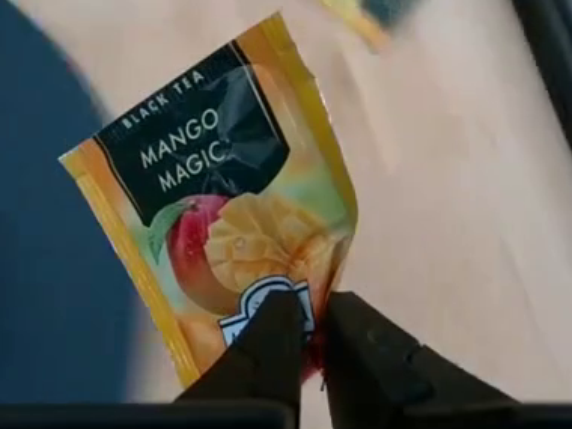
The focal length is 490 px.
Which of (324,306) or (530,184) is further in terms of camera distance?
(530,184)

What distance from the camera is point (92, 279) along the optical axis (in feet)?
0.703

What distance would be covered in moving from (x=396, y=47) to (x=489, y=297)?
146 mm

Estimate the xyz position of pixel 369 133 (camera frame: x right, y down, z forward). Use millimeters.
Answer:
(44, -43, 262)

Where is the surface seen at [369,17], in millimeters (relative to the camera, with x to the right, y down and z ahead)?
(46, -110, 273)

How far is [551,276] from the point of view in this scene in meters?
0.270

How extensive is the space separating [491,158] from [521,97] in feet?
0.149

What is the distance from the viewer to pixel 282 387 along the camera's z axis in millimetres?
61

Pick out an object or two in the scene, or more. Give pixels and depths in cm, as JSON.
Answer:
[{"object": "orange sachet", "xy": [226, 193], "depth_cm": 10.5}]

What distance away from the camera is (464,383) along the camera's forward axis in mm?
63

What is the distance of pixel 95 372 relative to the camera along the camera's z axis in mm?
207

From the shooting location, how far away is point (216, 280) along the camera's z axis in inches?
4.23

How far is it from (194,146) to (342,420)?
2.46 inches

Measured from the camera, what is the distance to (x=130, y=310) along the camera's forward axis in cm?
21.5

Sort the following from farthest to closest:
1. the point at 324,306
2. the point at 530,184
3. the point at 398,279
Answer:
the point at 530,184
the point at 398,279
the point at 324,306

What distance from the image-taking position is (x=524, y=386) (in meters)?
0.254

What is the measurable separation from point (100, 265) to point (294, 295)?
0.148m

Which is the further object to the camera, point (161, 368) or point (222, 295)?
point (161, 368)
